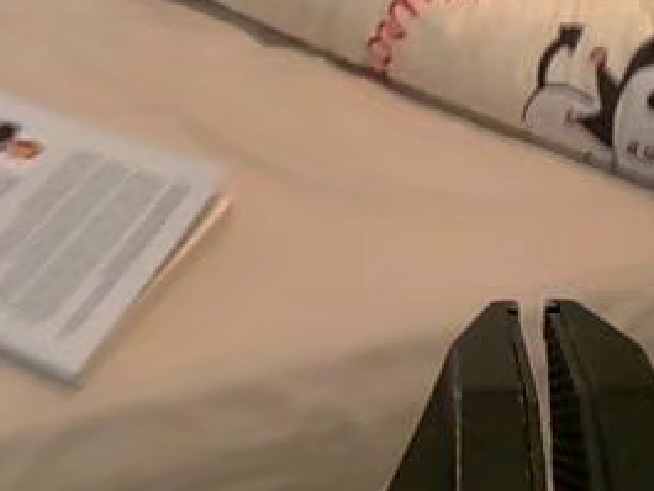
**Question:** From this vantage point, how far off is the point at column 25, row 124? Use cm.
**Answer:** 60.5 cm.

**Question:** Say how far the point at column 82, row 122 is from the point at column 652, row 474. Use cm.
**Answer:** 61.0 cm.

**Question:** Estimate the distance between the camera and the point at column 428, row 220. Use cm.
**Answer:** 61.9 cm.

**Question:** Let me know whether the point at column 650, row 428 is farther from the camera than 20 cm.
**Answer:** No.

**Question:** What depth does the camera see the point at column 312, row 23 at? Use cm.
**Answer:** 72.0 cm.

